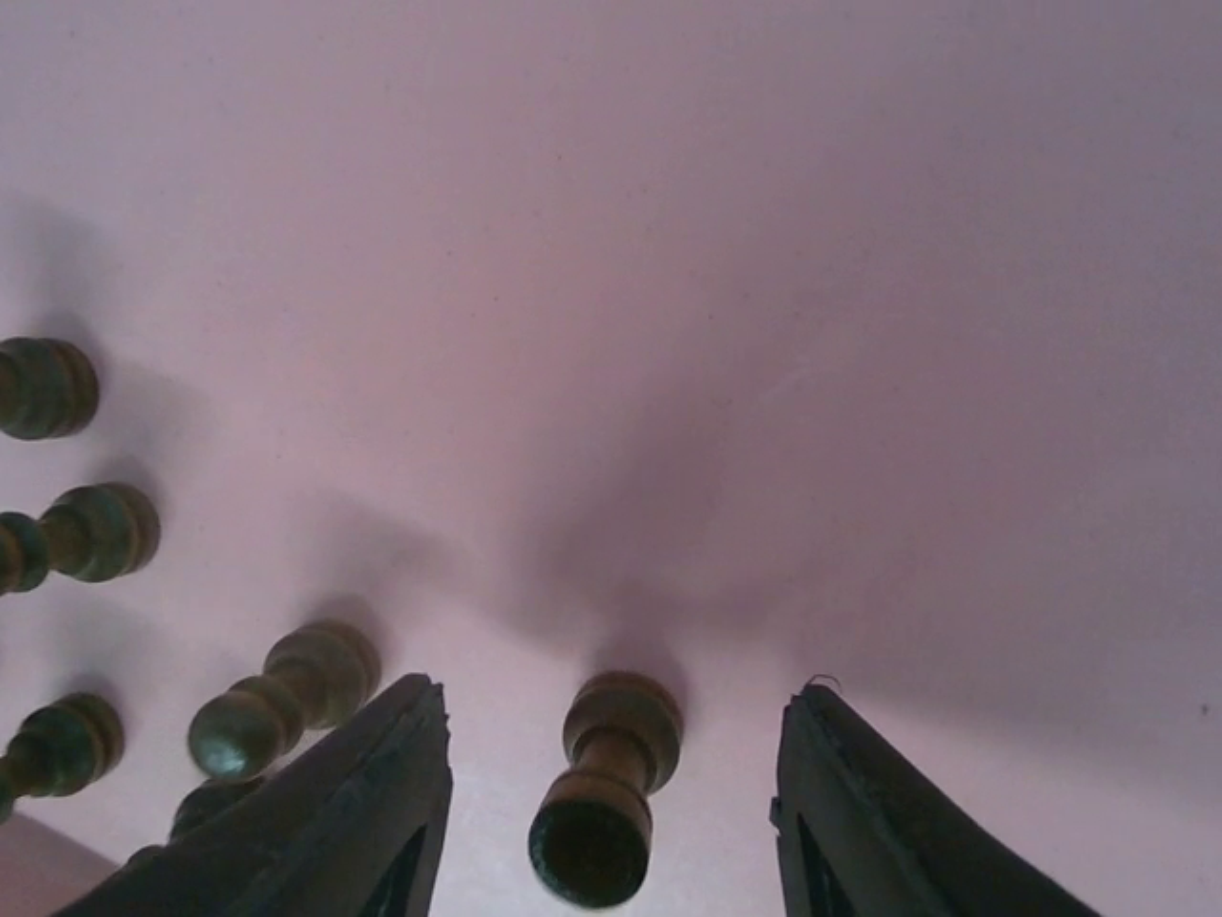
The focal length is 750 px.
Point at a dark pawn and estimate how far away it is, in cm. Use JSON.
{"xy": [48, 381], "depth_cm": 11.1}
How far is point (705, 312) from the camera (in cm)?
10.1
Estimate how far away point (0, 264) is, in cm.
11.8
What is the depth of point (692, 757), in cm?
10.9
